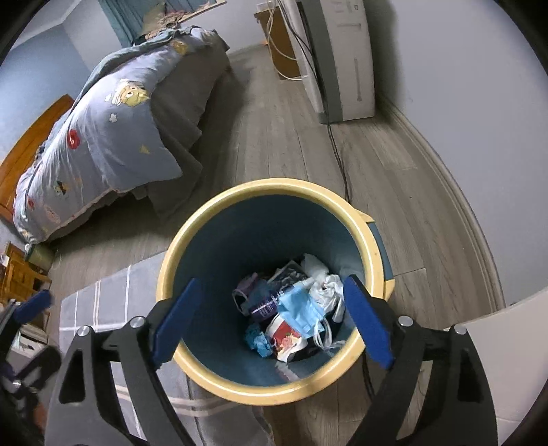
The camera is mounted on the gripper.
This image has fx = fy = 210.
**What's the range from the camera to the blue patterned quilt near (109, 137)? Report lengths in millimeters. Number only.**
419

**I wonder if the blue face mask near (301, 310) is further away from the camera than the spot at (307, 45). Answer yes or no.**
no

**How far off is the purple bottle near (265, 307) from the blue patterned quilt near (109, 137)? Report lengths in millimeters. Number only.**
588

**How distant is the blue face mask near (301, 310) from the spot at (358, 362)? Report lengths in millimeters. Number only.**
184

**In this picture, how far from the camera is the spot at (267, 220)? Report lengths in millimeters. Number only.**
312

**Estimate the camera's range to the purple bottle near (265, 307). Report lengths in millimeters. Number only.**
341

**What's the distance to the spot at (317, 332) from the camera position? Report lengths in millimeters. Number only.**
298

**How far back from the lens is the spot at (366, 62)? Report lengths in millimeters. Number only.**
502

